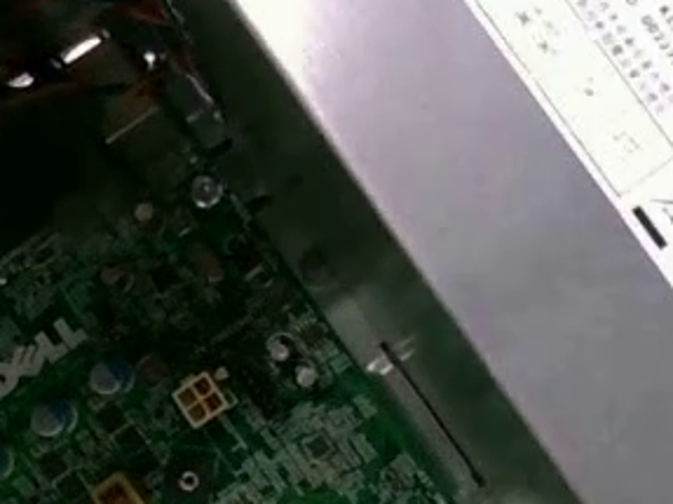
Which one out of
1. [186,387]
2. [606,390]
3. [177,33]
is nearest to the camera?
[606,390]

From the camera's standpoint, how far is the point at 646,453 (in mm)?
86

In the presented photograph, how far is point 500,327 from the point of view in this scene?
8.8 cm

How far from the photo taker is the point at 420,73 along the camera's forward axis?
0.091m

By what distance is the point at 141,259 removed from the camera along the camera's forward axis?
232 mm

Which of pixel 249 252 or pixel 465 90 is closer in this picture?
pixel 465 90

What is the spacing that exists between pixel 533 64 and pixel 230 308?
0.493 feet

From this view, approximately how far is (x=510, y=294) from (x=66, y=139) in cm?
13.9

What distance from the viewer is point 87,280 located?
0.231 metres

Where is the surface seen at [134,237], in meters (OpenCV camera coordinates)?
(-0.050, -0.003, 0.232)

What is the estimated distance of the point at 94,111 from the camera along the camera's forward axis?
0.674 feet

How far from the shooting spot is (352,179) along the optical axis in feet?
0.298

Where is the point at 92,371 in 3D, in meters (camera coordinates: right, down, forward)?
(-0.057, 0.028, 0.220)

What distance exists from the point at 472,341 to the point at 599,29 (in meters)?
0.033

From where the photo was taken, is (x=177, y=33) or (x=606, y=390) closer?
(x=606, y=390)

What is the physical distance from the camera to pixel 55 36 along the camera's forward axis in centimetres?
19.8

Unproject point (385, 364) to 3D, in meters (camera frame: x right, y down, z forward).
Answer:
(0.013, 0.029, 0.234)

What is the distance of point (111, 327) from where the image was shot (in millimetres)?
230

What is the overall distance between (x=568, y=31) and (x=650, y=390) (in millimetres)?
36

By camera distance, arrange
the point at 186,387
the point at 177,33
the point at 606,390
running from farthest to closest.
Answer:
the point at 186,387 > the point at 177,33 > the point at 606,390

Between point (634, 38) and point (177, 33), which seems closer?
point (634, 38)
